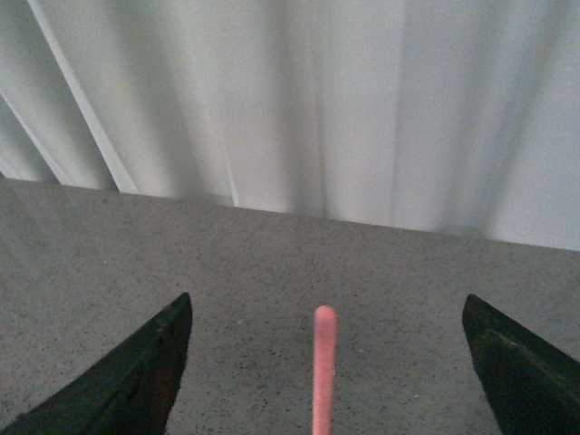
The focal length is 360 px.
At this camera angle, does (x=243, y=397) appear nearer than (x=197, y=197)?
Yes

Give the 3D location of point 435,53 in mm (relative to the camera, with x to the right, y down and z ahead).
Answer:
(128, -148, 316)

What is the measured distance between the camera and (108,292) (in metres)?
0.425

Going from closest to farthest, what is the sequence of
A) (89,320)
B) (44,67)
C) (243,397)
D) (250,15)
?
(243,397)
(250,15)
(89,320)
(44,67)

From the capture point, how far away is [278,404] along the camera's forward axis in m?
0.307

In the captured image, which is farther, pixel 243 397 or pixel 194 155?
pixel 194 155

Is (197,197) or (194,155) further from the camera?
(197,197)

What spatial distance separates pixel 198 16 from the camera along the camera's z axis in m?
0.355

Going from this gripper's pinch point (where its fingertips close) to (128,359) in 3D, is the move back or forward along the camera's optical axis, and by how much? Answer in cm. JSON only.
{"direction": "back", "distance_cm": 2.8}

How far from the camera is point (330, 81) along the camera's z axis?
0.378 metres

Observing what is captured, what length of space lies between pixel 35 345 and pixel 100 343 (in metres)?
0.072

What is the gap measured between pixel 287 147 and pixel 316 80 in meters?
0.090

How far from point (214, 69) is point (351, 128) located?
16.1 centimetres

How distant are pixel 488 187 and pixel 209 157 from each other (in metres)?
0.363

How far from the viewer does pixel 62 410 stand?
6.1 cm

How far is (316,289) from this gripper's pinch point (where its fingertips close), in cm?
30.1

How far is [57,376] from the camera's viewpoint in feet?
1.145

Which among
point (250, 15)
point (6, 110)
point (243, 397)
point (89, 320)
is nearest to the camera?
point (243, 397)

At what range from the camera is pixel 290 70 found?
0.398m

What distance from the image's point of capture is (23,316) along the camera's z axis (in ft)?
1.345

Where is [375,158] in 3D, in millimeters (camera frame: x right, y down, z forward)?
(94, -71, 401)

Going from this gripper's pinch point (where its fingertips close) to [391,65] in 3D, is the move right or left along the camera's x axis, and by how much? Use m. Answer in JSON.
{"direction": "right", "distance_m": 0.083}

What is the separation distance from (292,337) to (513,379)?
0.958 feet

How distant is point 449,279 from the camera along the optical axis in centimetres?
38.8

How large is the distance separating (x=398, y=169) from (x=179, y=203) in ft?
1.064

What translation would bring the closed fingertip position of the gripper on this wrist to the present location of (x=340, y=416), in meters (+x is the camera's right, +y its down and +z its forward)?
(0.033, 0.137, 0.194)

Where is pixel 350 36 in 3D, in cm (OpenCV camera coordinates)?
(5.4, -17.0, 32.8)
